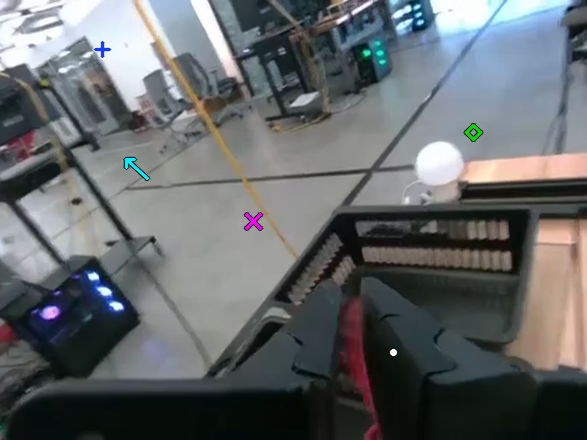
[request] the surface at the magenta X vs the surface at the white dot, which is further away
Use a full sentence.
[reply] Of the surface at the magenta X and the surface at the white dot, the more remote from the camera is the surface at the magenta X.
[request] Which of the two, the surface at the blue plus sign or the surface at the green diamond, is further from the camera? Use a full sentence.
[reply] Between the surface at the green diamond and the surface at the blue plus sign, the one that lies farther from the camera is the surface at the blue plus sign.
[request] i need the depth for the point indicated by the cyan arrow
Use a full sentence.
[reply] From where the picture was taken, the point indicated by the cyan arrow is about 5.71 m away.
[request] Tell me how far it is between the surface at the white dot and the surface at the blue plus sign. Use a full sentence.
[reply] In the real scene, the surface at the white dot and the surface at the blue plus sign are separated by 6.30 m, point to point.
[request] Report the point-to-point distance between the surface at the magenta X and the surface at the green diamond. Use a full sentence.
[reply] The vector from the surface at the magenta X to the surface at the green diamond has a length of 1.66 m.
